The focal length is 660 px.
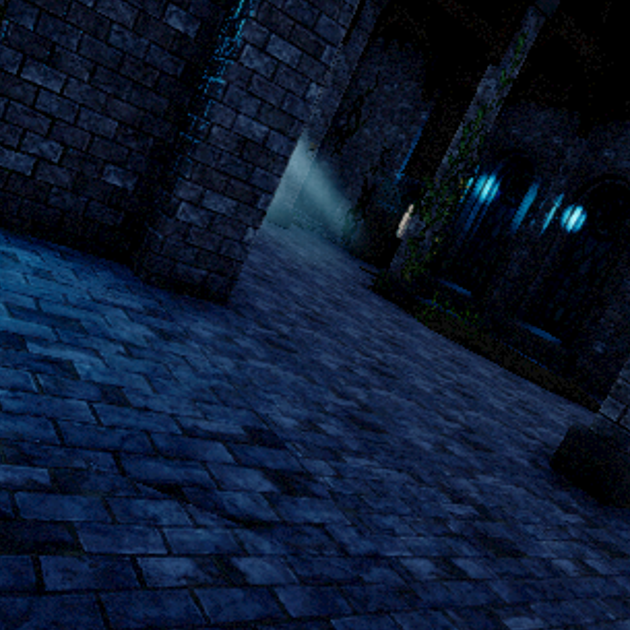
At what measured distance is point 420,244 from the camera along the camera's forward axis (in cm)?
1467

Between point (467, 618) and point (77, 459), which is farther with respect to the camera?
point (467, 618)

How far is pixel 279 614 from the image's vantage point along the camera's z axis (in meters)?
2.57

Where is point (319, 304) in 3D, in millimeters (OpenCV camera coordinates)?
(64, -129, 9808)

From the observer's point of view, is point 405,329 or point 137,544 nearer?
point 137,544

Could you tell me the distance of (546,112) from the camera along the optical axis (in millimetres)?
17547

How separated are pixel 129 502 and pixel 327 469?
1.58 metres

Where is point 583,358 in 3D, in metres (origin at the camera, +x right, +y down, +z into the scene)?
(6.11, 1.02, 15.01)

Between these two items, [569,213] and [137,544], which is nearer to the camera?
[137,544]

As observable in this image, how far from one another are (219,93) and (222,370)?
106 inches

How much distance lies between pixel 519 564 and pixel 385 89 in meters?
21.0

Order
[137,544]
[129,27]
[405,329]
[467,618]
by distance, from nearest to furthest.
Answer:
[137,544], [467,618], [129,27], [405,329]

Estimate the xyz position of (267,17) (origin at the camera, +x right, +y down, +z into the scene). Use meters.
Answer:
(-0.43, -2.68, 6.08)

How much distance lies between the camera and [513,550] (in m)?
4.24

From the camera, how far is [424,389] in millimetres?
7573

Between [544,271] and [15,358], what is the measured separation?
14721mm

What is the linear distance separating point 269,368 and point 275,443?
1431 millimetres

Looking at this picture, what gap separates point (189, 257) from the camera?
21.7ft

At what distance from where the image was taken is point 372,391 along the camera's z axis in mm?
6454

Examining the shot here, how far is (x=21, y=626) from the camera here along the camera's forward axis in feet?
6.47

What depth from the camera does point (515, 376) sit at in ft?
38.9

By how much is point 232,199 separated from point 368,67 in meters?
19.1

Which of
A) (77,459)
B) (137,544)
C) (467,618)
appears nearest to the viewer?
(137,544)
